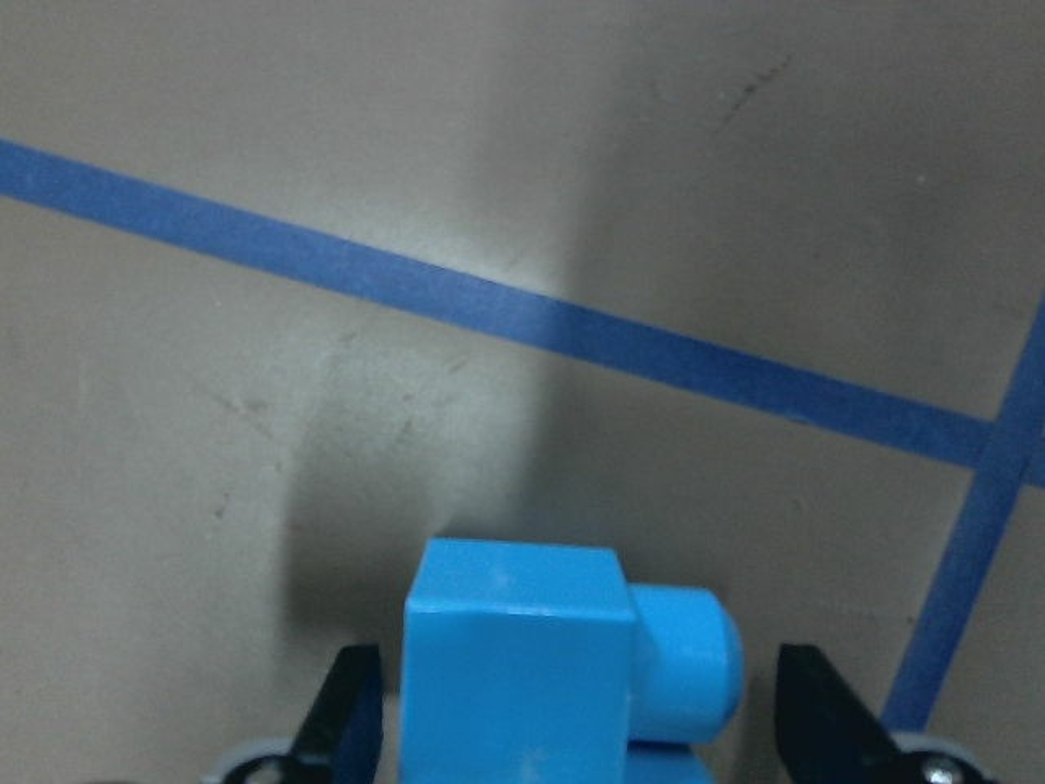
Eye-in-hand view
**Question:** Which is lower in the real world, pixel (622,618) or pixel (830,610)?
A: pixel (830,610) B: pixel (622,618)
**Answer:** A: pixel (830,610)

